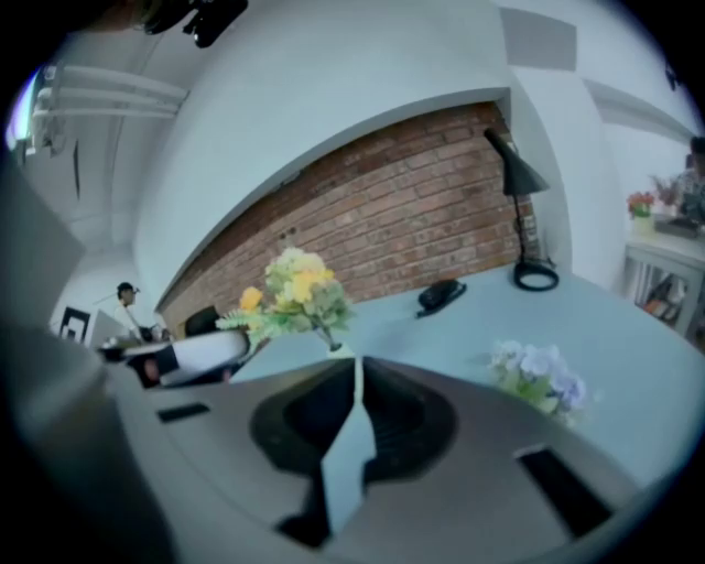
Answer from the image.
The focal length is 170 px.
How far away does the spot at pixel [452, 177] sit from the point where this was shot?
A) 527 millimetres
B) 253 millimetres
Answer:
A) 527 millimetres
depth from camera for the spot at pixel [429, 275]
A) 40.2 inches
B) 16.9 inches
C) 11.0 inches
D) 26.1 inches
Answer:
D) 26.1 inches
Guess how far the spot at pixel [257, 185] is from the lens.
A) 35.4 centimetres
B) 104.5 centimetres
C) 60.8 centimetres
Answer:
C) 60.8 centimetres
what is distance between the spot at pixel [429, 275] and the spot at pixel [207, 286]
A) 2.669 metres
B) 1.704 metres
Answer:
B) 1.704 metres
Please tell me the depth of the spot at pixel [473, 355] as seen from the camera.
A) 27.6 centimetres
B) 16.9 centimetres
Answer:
A) 27.6 centimetres
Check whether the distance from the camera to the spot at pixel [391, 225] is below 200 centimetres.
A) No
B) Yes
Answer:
B) Yes
